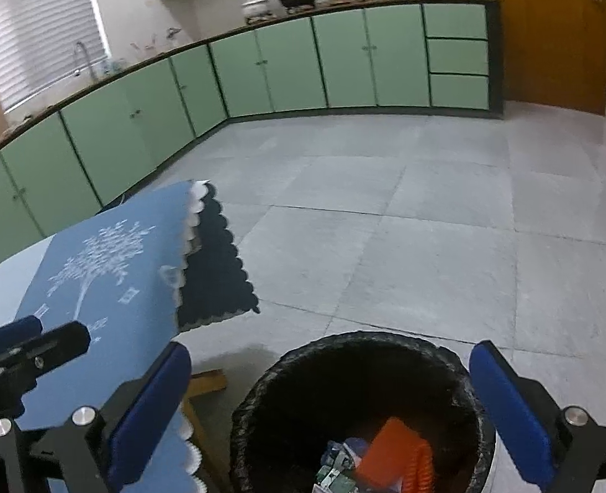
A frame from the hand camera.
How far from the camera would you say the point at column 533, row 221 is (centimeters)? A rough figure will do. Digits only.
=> 99
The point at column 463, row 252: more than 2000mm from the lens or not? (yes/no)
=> No.
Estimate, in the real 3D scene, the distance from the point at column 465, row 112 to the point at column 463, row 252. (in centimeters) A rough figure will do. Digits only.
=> 129
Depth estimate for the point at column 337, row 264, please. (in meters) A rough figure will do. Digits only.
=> 1.07
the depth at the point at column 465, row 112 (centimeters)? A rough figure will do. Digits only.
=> 181
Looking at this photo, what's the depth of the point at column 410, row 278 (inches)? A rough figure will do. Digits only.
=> 37
